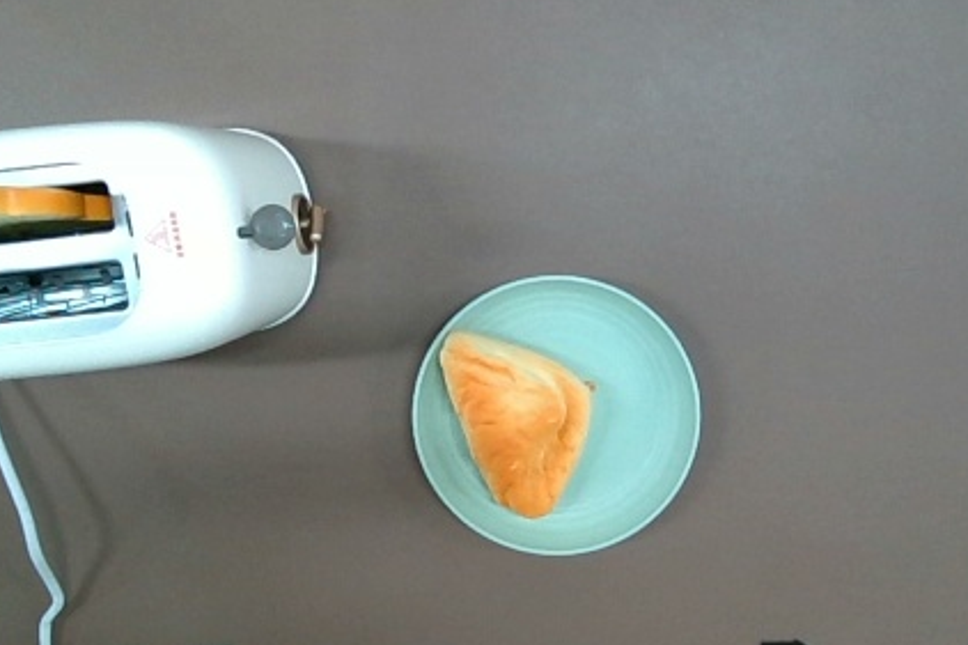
the plate broader than 300 mm
(yes/no)
No

What's the depth of the plate in this frame, in millimeters? Tell me briefly.
Roughly 615 mm.

